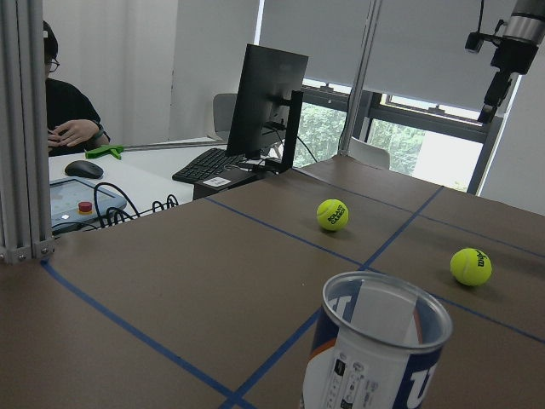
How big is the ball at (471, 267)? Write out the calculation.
True size ≈ 6.7 cm
Edges: (471, 248), (471, 285)
Apparent size = 285 − 248 = 37 px
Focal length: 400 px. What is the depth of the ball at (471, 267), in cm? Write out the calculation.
Depth = focal length × true size ÷ apparent size = 400 × 6.7 ÷ 37 = 72.4 cm
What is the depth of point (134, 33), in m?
2.382
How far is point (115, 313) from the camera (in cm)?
50.5
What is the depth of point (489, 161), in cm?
243.2
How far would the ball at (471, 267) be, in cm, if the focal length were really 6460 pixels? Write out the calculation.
Depth = focal length × true size ÷ apparent size = 6460 × 6.7 ÷ 37 = 1169.8 cm
